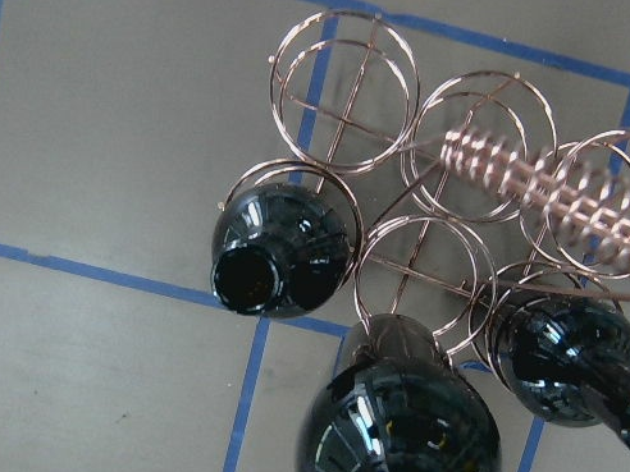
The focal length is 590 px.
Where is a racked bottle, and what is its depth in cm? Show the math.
Position in the image: (566, 354)
Opposite edges: (578, 425), (620, 314)
Span in pixels = sqrt((620 - 578)^2 + (425 - 314)^2) = 119 px
Real span: about 6.2 cm
Depth = focal length * real span / span in pixels = 590 * 6.2 / 119 = 30.7 cm
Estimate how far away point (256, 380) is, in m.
0.48
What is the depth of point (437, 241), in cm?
46.1
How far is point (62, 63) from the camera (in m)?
0.44
